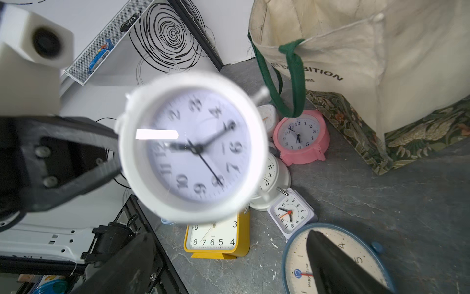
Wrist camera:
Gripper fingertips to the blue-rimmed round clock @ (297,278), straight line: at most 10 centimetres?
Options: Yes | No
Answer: No
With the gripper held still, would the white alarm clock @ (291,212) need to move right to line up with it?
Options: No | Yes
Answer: No
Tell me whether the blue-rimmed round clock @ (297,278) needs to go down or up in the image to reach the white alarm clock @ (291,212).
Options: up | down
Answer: up
